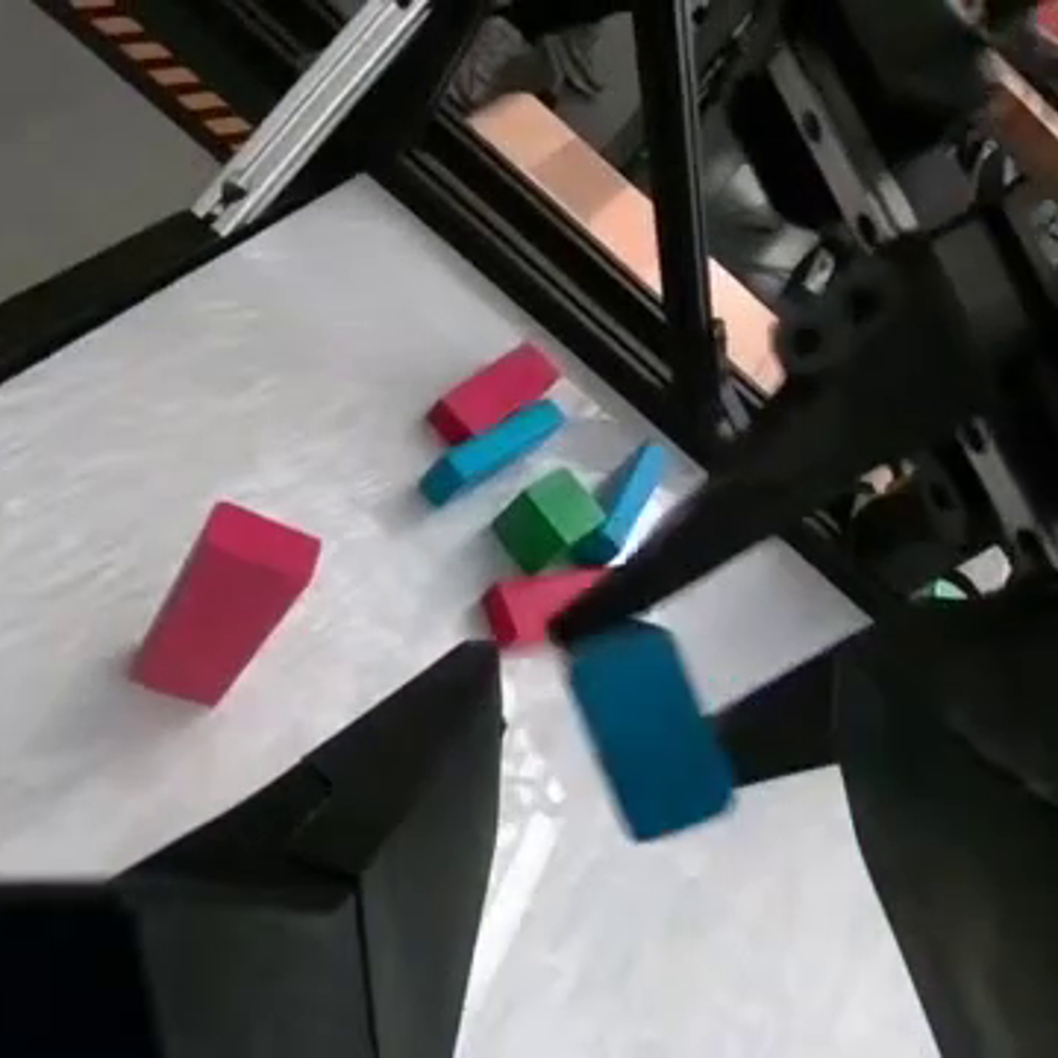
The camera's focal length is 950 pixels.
With fingers that open to 50 millimetres, is the green cube @ x=551, y=518 too wide for the gripper to close around it? Return a boolean.
False

Hey, how would you shift the green cube @ x=551, y=518 so it ends up where the blue bar @ x=492, y=451 is? Use the camera's left/right, up/down and forward/back. Give it in mm.
left 25, then up 29, then forward 13

